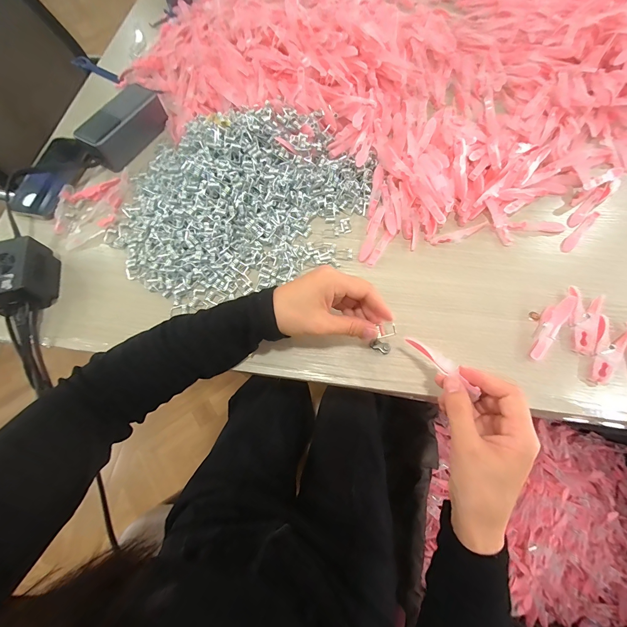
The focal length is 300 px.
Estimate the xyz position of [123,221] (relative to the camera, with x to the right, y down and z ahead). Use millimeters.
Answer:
(-266, -130, 423)

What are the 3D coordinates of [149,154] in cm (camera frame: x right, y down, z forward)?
(-25.6, -24.7, 47.0)

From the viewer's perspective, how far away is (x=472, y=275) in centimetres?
38.1

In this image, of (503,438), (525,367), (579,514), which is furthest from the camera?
(579,514)

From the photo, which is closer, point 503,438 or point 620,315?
point 503,438

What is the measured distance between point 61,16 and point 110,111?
209.7 centimetres

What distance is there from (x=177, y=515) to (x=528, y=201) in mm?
702

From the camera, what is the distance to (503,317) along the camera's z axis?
35.7cm

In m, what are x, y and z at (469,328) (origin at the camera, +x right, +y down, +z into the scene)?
(0.184, 0.017, 0.355)

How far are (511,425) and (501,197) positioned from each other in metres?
0.306

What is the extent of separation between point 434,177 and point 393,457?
2.012 feet

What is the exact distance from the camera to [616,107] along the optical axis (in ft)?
1.443

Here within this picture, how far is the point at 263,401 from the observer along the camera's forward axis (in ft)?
1.891

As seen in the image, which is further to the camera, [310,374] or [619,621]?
[619,621]

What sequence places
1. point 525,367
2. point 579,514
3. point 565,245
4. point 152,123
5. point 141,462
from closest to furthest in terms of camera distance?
point 525,367
point 565,245
point 152,123
point 579,514
point 141,462

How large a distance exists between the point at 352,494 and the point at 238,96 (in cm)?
64.6

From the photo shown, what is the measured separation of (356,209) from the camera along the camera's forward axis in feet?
1.367

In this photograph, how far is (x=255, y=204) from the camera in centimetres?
40.5

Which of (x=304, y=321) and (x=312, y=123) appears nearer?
(x=304, y=321)

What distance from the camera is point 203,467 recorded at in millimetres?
514

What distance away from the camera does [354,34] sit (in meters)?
0.460

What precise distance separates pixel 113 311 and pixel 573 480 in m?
0.966

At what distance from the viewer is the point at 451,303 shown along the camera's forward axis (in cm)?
36.9
